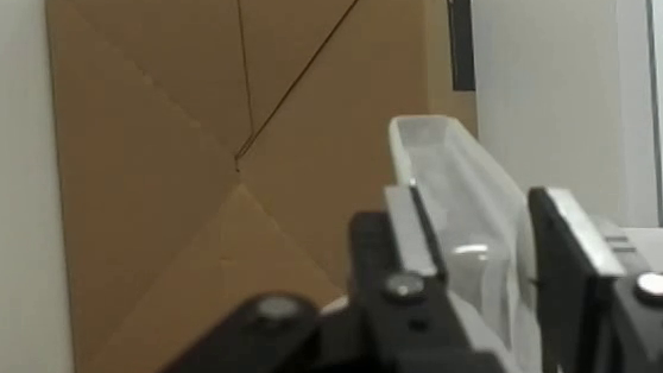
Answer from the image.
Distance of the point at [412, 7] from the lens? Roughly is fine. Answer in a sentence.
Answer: The camera sees the point at [412, 7] at a depth of 1.2 metres.
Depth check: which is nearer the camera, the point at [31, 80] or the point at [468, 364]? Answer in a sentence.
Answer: Of the point at [31, 80] and the point at [468, 364], the lower depth value goes to the point at [468, 364].
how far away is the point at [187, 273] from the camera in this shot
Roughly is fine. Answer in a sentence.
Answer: Looking through the camera, the point at [187, 273] is about 1.3 metres away.
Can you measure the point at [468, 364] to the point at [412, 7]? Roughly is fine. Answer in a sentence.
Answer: The actual distance between the point at [468, 364] and the point at [412, 7] is close to 1.1 metres.
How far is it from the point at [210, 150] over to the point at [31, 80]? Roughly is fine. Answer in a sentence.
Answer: Between the point at [210, 150] and the point at [31, 80], the distance is 0.3 metres.
